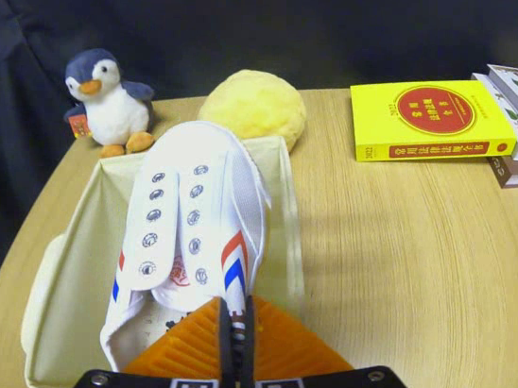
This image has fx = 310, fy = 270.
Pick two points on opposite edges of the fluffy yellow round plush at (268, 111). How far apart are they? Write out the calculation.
Real size ~ 14.6 cm
Edges: (216, 88), (304, 127)
Size in pixels = sqrt((304 - 216)**2 + (127 - 88)**2) = 96 px
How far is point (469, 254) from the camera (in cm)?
29.8
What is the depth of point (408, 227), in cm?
35.4
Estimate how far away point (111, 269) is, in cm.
28.3
